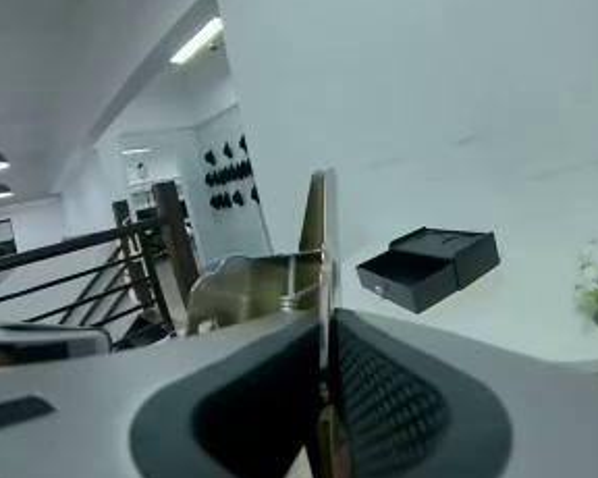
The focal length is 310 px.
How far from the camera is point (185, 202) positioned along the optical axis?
5116 millimetres

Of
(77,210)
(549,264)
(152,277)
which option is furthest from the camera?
(77,210)

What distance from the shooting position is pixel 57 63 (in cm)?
362.6

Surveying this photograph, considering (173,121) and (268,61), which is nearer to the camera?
(268,61)

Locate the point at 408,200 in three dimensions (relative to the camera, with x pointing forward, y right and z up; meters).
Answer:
(1.039, 0.375, 0.123)

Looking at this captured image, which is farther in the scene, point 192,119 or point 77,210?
point 77,210

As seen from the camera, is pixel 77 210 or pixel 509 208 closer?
pixel 509 208

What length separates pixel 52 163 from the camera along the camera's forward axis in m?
5.14

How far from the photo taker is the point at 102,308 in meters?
3.29

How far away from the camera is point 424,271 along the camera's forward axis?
0.71 meters

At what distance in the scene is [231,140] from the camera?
4.56 m

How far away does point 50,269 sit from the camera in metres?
4.16

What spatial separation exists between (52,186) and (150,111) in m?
2.94

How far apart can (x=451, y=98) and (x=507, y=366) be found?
38.08 inches

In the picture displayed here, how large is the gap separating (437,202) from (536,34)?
23.60 inches

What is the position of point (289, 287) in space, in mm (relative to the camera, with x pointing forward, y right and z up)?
(126, -4, -19)

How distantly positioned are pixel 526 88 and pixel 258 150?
1.15 m

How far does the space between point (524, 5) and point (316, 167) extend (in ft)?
3.06

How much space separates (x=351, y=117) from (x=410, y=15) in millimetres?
415

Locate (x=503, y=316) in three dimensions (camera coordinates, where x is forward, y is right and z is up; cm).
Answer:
(48.3, 34.0, -14.8)

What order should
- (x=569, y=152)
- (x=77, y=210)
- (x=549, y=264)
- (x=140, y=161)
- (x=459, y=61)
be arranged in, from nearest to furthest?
(x=549, y=264) < (x=569, y=152) < (x=459, y=61) < (x=140, y=161) < (x=77, y=210)

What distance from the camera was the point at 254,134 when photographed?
4.737 ft

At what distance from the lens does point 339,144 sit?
1146 millimetres
